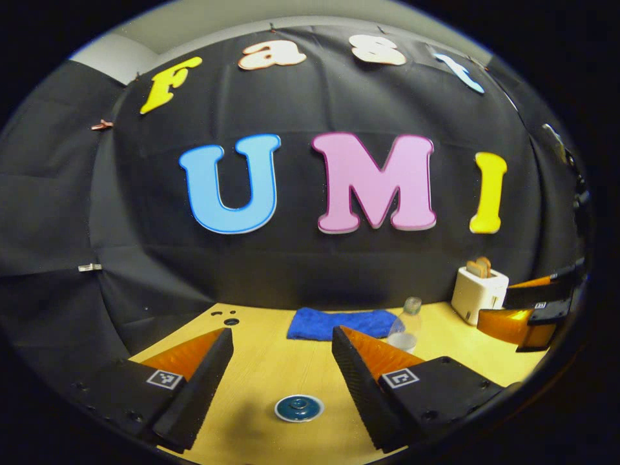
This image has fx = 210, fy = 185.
The spot at pixel x=356, y=236 sits deeper in the scene than the wooden table at x=263, y=374, by 22.8 cm.
The spot at pixel x=188, y=318 sits deeper in the scene than the spot at pixel x=228, y=192, by 12.1 cm.
The spot at pixel x=433, y=298 sits deeper in the scene than the spot at pixel x=376, y=104, by 12.4 cm.
In camera coordinates, the spot at pixel x=227, y=109 has a depth of 51.3 cm.
Along the camera's viewing axis, the spot at pixel x=427, y=274 is 58.4 cm out.
distance from the wooden table at x=263, y=374 to the spot at pixel x=433, y=298 is roughly 60.4 cm
The actual distance between the spot at pixel x=227, y=109 and the spot at pixel x=376, y=104 is close to 47.0 cm.
